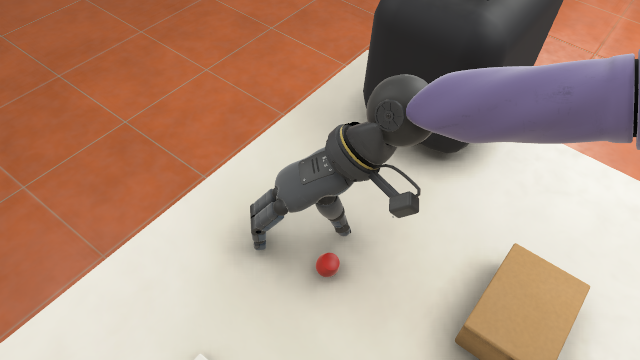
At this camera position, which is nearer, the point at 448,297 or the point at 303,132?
the point at 448,297

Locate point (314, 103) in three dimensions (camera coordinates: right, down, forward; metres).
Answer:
(-0.009, -0.121, 0.794)

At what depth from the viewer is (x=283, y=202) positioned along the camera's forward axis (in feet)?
1.794

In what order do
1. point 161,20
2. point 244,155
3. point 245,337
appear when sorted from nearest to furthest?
1. point 245,337
2. point 244,155
3. point 161,20

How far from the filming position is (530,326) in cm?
51.7

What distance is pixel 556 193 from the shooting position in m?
0.697

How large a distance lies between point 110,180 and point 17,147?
37.2 cm

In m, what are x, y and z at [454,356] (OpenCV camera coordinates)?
(0.145, 0.190, 0.541)

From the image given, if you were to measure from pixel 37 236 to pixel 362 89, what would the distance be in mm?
1173

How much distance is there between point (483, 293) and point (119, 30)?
2.089 metres

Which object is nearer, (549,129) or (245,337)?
(549,129)

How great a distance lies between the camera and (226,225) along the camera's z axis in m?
0.636

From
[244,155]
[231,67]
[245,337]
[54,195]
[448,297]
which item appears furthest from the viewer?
[231,67]

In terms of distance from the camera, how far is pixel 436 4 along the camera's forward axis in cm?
59.3

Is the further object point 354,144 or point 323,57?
point 323,57

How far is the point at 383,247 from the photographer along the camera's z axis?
0.627 metres

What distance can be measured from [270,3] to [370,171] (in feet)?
6.726

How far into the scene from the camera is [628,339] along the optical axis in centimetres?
56.4

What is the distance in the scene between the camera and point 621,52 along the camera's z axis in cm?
225.5

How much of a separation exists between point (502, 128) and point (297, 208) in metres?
0.227

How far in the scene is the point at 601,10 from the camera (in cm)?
247.9

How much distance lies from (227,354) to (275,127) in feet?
1.137

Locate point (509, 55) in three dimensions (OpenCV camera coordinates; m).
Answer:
(0.227, -0.149, 0.603)
